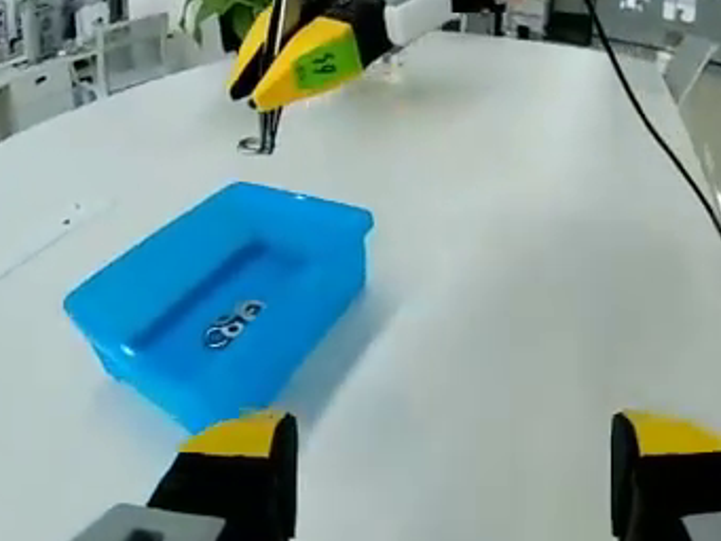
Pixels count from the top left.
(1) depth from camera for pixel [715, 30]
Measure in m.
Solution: 3.694 metres or so.
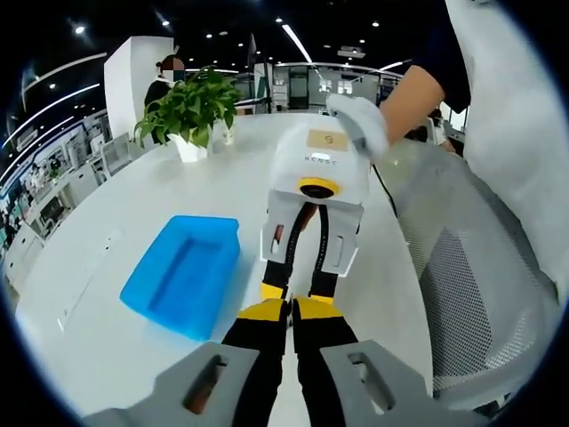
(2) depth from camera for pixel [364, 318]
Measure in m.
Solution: 0.183 metres or so.
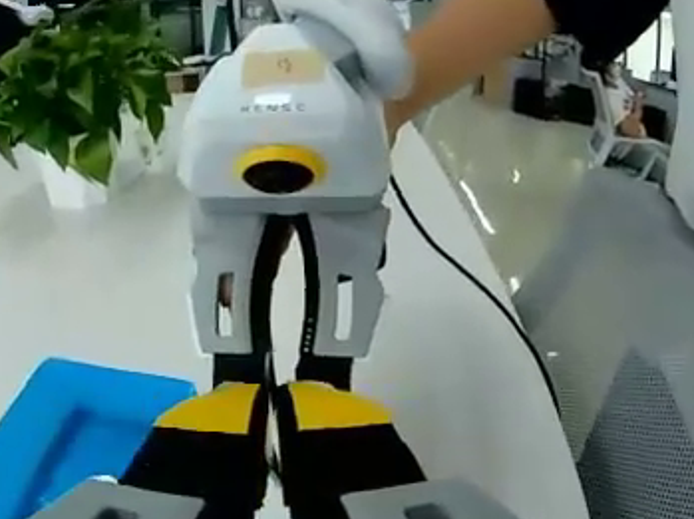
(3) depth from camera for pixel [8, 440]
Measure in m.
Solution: 0.186 metres or so.
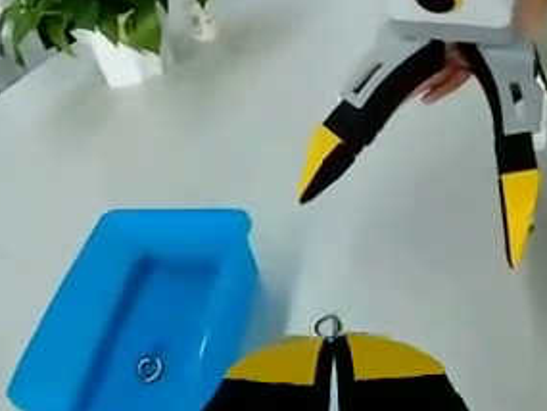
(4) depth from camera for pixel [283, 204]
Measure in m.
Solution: 0.341 metres or so.
